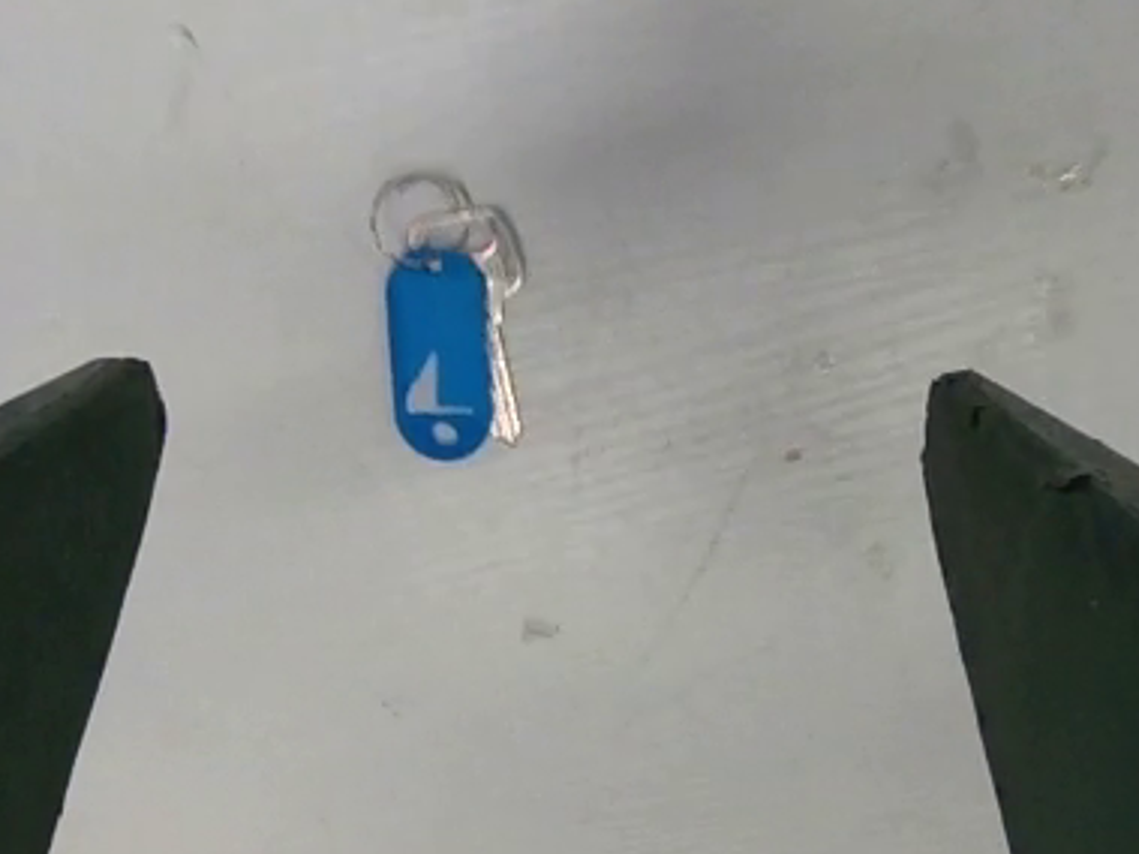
Query: how wide the blue key is? A rough figure will do. Spell it out.
Result: Twenty-one millimetres.
Query: What's the overall length of the blue key? A rough figure will do. Spell it out.
Result: Forty-seven millimetres.
Query: How far into the scene is the blue key, counting from the camera? A rough figure will do. Spell it out.
Result: Two hundred eighty millimetres.
